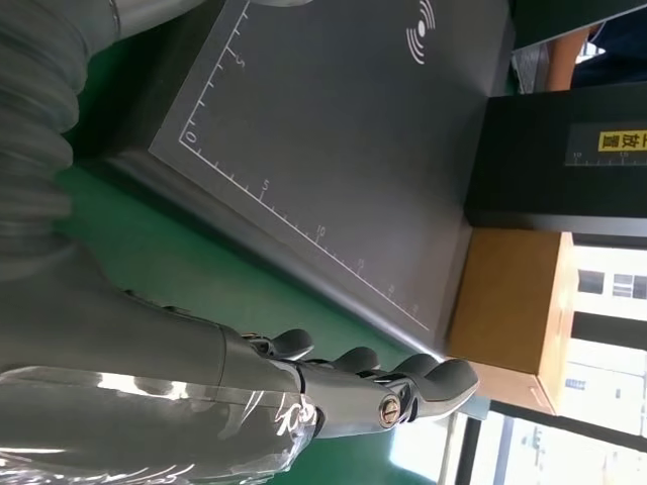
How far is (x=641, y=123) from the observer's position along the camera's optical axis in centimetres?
38.0

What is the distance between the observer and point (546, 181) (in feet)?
1.35

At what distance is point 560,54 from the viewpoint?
2.792 feet

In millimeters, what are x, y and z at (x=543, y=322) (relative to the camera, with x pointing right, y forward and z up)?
(229, 432, -84)

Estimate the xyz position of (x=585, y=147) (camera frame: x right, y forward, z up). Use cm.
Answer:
(25.5, 40.2, 9.3)

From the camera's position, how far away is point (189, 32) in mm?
191

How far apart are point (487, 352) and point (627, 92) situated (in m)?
0.29

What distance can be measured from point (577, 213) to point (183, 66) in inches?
14.09

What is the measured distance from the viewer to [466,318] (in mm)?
459

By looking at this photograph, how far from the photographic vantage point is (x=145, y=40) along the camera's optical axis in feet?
0.64

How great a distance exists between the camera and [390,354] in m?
0.41

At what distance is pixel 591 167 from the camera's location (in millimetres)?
392

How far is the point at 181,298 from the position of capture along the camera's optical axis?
23.9cm

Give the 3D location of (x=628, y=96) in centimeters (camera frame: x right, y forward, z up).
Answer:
(29.5, 39.6, 14.2)
